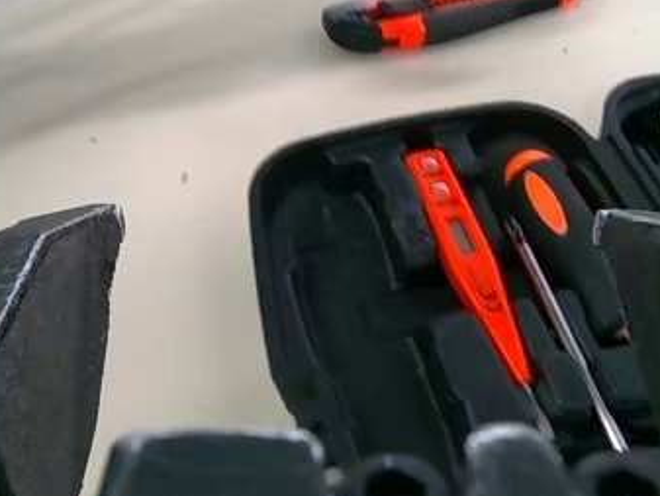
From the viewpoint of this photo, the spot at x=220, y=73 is 372 mm away.
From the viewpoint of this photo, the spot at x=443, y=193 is 294 mm away.
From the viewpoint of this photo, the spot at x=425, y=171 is 300 mm away.
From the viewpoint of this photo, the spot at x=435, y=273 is 284 mm away.
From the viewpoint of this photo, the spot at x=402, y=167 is 303 mm away.
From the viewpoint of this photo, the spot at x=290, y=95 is 362 mm away.
